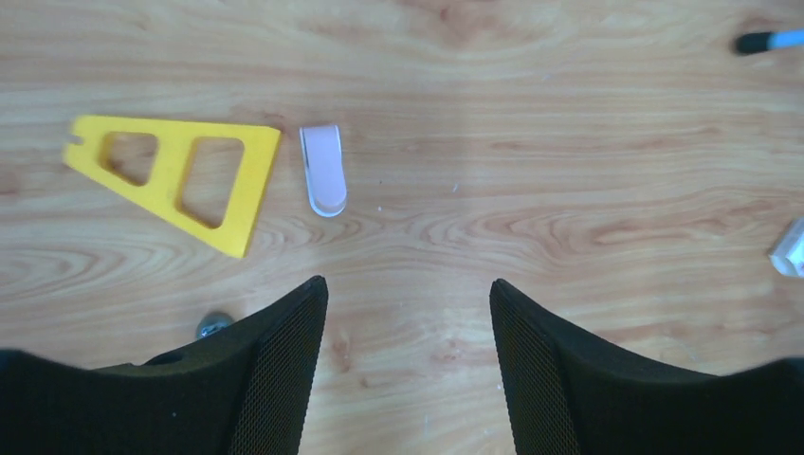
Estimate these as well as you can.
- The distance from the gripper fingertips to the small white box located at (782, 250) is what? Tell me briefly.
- 17.5 in from the fingertips.
